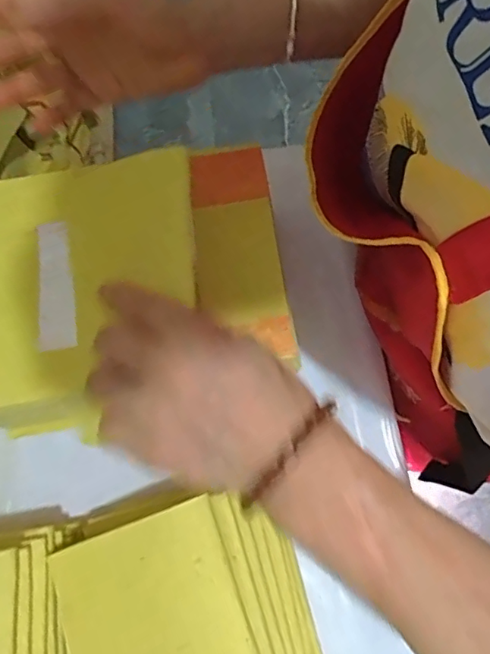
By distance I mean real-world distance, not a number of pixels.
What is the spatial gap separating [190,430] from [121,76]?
0.698 feet

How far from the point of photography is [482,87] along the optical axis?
0.581 ft

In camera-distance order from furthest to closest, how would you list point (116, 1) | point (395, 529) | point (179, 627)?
point (179, 627) > point (116, 1) > point (395, 529)

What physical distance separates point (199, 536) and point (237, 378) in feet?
0.463

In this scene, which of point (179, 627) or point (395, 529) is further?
point (179, 627)

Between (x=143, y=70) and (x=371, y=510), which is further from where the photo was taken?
(x=143, y=70)

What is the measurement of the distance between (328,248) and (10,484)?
33.6 centimetres

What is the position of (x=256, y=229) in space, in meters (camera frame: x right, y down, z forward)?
(0.008, -0.067, 0.354)

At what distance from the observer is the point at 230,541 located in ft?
1.162

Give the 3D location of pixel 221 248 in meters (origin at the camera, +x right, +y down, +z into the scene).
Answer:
(-0.015, -0.053, 0.349)

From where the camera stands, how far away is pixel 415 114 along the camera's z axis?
20.2 centimetres

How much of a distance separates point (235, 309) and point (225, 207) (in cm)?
7.2

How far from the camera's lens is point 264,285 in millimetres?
348

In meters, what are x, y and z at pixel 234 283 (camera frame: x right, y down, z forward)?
(-0.006, -0.030, 0.347)

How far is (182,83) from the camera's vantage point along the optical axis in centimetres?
32.0

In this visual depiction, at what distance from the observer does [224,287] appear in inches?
13.62

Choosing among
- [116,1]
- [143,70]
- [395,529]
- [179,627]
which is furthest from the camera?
[179,627]

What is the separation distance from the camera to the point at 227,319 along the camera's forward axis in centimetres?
33.9

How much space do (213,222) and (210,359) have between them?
0.134m

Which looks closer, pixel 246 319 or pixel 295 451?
pixel 295 451

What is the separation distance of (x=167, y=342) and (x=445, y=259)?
5.07 inches

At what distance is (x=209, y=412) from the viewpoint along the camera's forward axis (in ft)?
0.789

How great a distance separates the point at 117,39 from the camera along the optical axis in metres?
0.279
